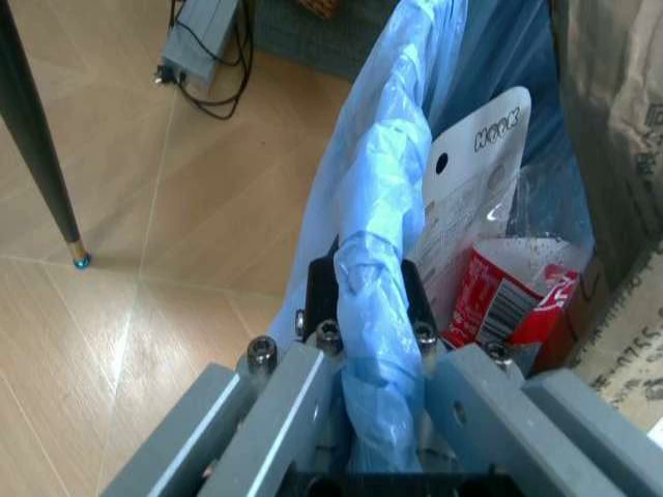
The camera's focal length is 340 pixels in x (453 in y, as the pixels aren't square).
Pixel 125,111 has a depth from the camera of 93 cm.
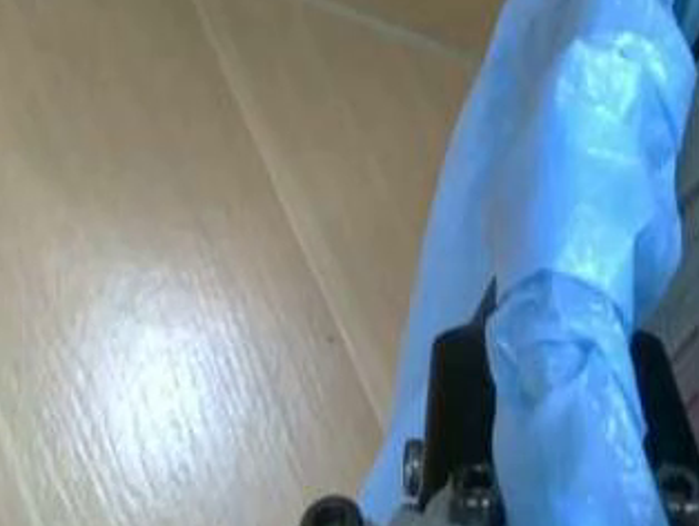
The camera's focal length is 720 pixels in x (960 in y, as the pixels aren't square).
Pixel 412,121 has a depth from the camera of 38 cm.
